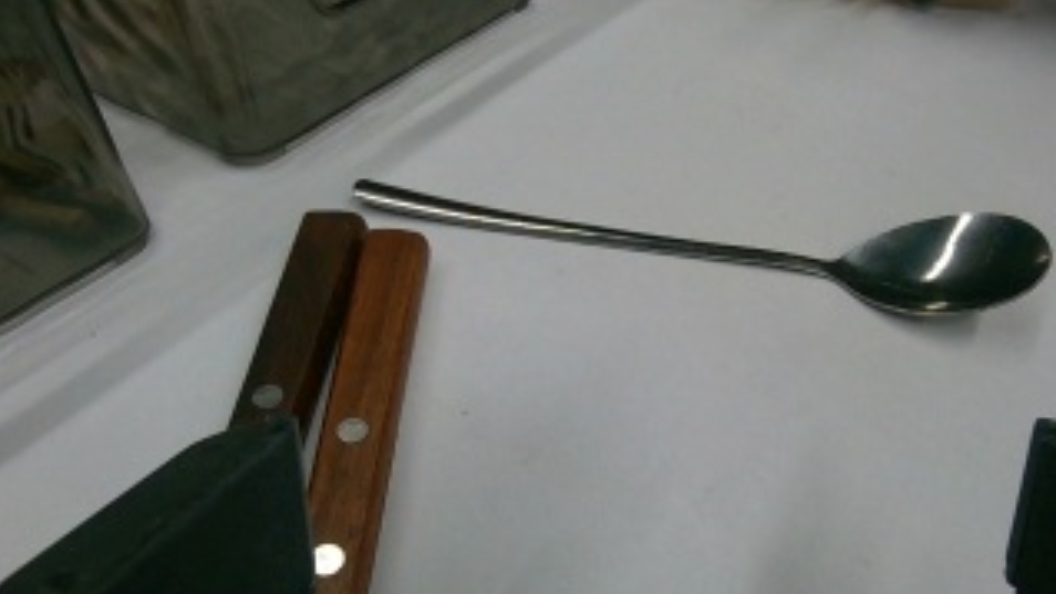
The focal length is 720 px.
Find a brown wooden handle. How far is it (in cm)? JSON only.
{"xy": [347, 476], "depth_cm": 13.7}
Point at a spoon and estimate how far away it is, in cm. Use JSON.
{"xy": [948, 267], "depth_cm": 18.8}
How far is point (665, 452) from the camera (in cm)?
16.0
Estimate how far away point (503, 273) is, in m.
0.190
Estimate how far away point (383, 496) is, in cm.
13.9
